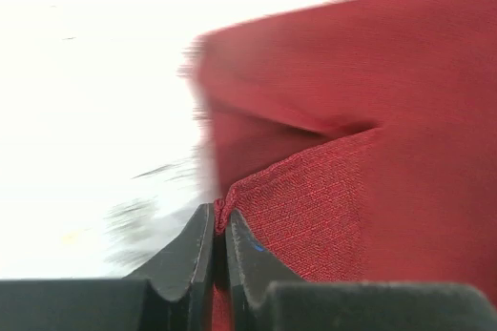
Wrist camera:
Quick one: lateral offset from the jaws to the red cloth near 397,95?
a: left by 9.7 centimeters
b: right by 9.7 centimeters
b
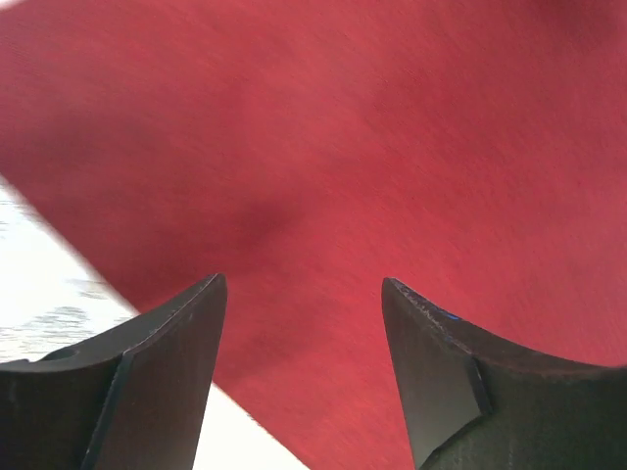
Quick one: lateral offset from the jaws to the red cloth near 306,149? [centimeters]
Right by 0.1 centimeters.
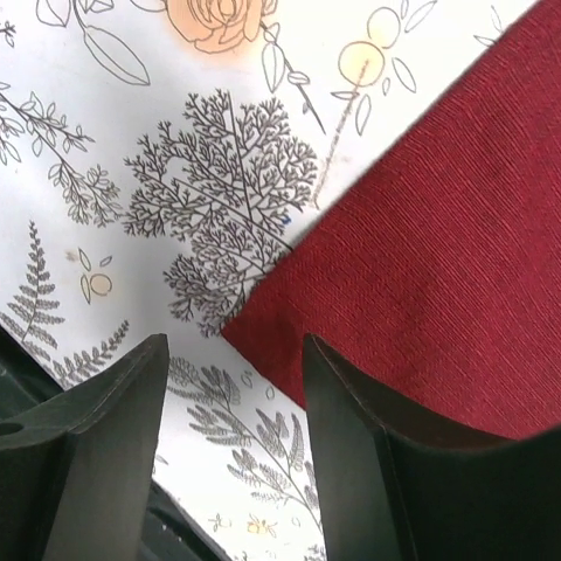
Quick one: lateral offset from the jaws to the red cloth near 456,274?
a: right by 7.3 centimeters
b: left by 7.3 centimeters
a
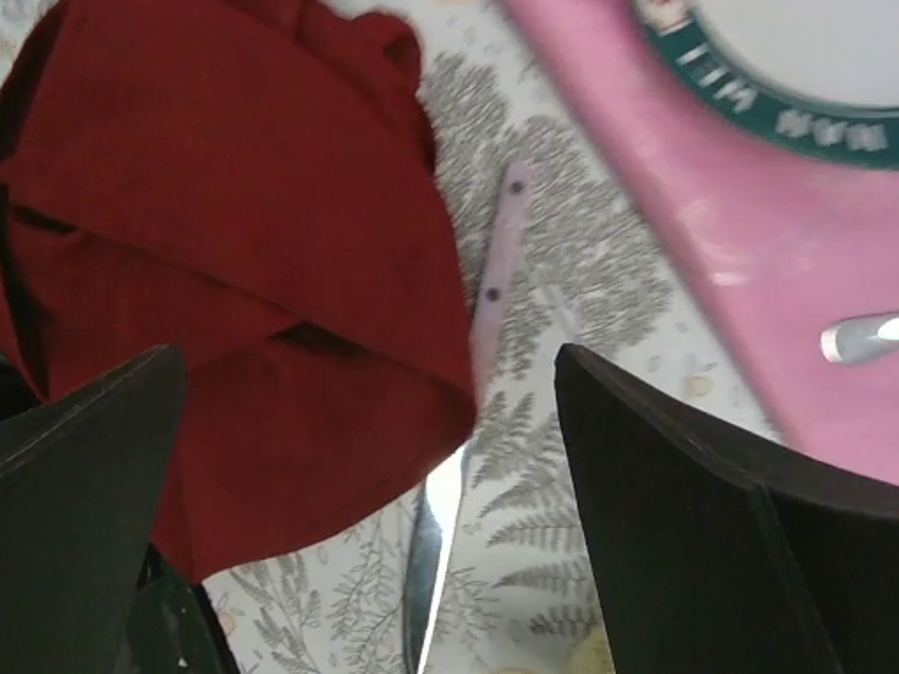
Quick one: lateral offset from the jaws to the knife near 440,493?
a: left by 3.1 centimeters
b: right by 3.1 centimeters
b
